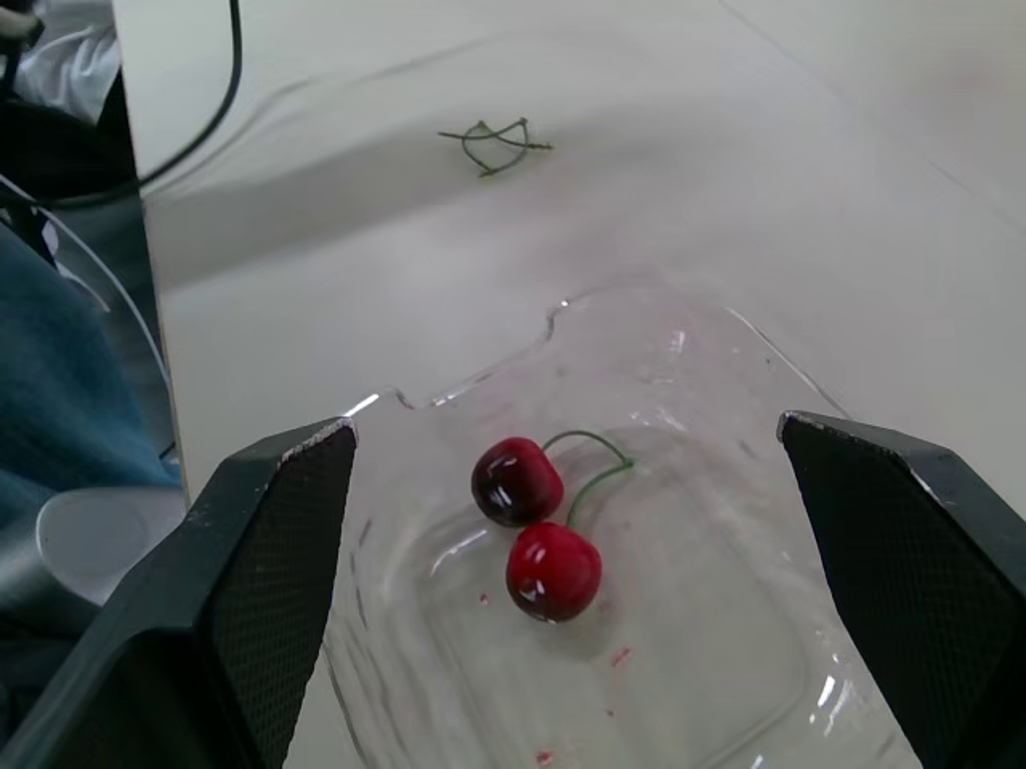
Q: Need to know the nearer one: the red cherry located at <553, 567> or the green stem located at <571, 433>.
A. the red cherry
B. the green stem
A: A.
Q: 0.6 inches of clearance, enough for the red cherry located at <553, 567>?
A. No
B. Yes
A: A.
